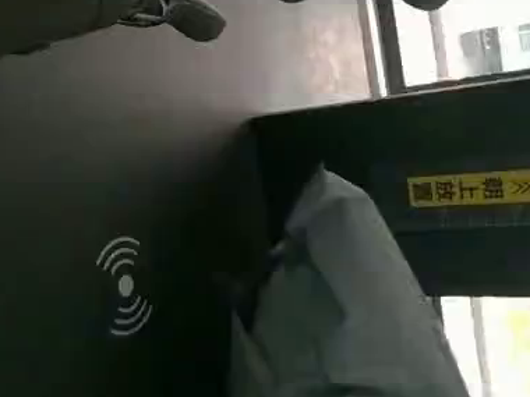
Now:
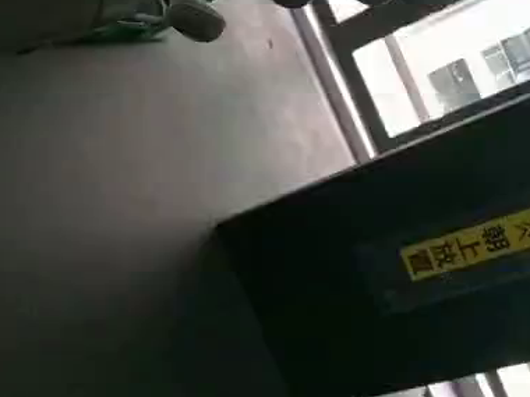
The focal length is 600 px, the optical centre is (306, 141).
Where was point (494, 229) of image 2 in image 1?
[494, 179]
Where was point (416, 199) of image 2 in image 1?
[433, 138]
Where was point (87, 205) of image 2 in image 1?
[154, 70]
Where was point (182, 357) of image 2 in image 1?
[201, 219]
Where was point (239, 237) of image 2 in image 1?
[268, 133]
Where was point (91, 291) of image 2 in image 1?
[144, 143]
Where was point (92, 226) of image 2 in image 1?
[154, 89]
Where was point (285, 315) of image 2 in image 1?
[291, 210]
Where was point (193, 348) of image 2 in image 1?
[210, 215]
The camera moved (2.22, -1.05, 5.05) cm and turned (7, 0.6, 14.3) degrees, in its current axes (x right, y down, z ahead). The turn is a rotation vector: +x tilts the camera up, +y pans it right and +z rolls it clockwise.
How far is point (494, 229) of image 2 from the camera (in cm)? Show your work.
In image 1: (494, 179)
Lens distortion: small
Without the rotation = (494, 179) rotated by (-7, -0.6, -14.3) degrees = (502, 205)
Parallax in y = 205 - 229 = -24 px
Pixels from centre = 205 - 141 = 64 px
Depth = (focal length × move down - pixels from centre × move ahead) / parallax = (600 × (-1.05) - 64 × 5.05) / (-24) = (-630 - 323.2) / (-24) = -953.2 / (-24) = 39.7 cm
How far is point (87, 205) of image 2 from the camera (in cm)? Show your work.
In image 1: (154, 70)
Lens distortion: small
Without the rotation = (154, 70) rotated by (-7, -0.6, -14.3) degrees = (144, 183)
Parallax in x = 144 - 87 = 57 px
Pixels from centre = 144 - 306 = -162 px
Depth = (focal length × move right - pixels from centre × move ahead) / parallax = (600 × 2.22 - (-162) × 5.05) / 57 = (1332 - (-818.1)) / 57 = 2150.1 / 57 = 37.7 cm
